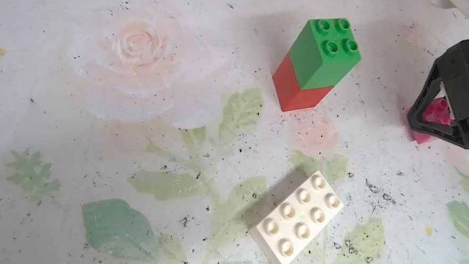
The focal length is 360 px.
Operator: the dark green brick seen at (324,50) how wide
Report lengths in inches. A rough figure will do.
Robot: 2 in
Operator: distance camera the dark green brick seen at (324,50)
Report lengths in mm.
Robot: 241 mm
